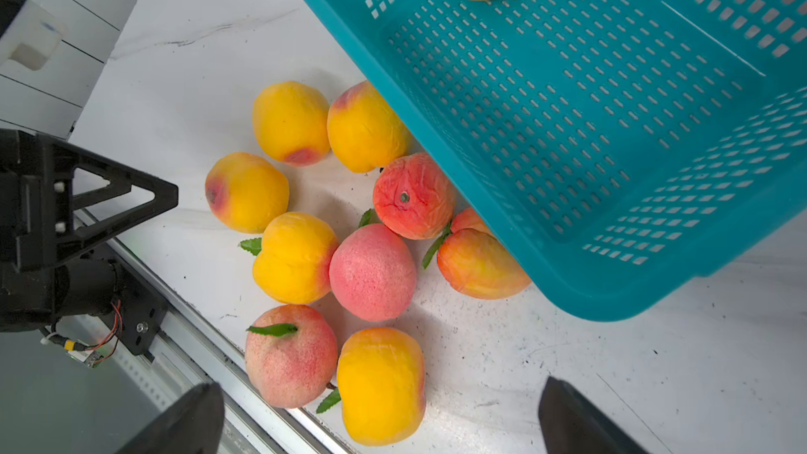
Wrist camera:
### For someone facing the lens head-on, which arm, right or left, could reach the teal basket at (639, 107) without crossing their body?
Left

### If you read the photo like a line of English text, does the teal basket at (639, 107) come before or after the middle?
After

